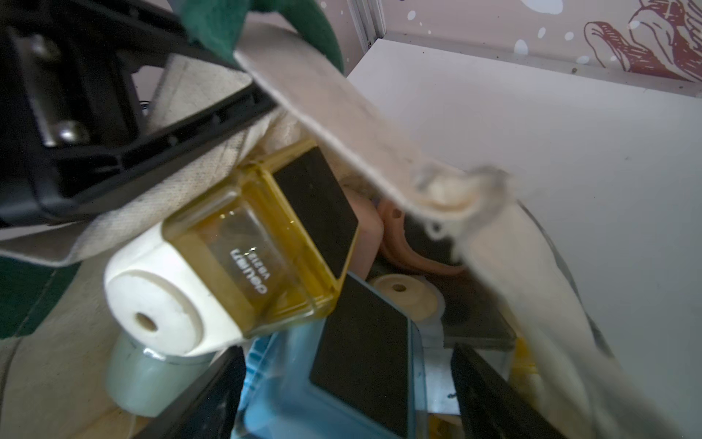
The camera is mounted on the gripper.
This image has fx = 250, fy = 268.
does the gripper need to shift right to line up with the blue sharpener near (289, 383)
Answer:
no
